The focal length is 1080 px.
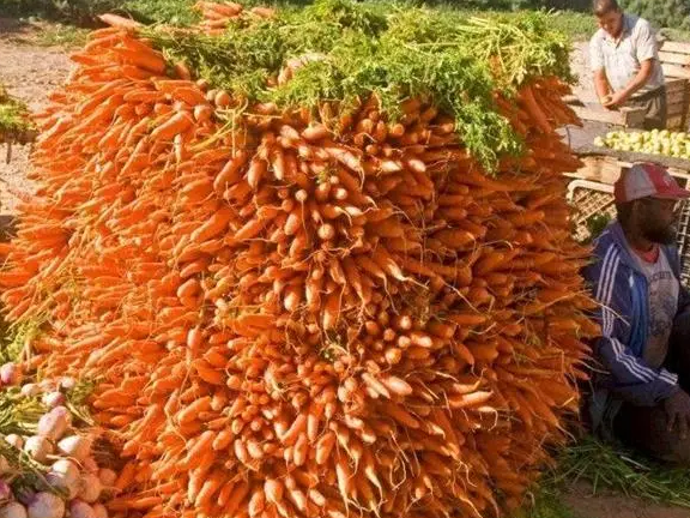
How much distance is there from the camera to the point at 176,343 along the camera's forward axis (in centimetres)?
398

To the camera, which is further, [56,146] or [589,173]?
[589,173]

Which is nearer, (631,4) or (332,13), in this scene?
(332,13)

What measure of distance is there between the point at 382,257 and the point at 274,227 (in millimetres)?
397

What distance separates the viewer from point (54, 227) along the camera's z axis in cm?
460

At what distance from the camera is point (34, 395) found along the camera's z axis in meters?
4.32

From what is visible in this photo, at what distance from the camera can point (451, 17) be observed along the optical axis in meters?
4.80

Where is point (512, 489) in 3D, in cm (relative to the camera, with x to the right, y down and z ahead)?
(67, 92, 431)

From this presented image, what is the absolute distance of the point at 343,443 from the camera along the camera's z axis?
382cm

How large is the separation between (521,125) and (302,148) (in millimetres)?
913

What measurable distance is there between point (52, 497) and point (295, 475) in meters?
0.86

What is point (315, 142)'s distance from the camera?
3.85 metres

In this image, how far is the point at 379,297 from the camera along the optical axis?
3.85 metres

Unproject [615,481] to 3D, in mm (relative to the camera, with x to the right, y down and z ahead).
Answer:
(1199, 987, 4791)

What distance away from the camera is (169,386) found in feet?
13.1

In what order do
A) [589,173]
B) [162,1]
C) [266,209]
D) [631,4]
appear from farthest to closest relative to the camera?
[631,4] > [162,1] > [589,173] > [266,209]

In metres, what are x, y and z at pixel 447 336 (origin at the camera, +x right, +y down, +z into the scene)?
(0.37, 0.28, 3.86)

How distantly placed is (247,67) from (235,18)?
0.79m

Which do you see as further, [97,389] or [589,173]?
[589,173]

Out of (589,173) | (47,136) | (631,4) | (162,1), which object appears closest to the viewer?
(47,136)

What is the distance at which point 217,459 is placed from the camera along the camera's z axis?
3986 millimetres

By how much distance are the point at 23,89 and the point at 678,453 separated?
9.28 metres

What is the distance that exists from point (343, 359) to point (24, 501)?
123 centimetres
